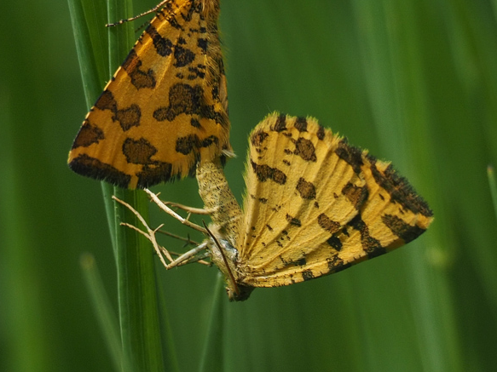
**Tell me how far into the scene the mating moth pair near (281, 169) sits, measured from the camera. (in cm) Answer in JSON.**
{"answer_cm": 5.3}

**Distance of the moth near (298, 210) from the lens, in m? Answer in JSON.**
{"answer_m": 0.053}

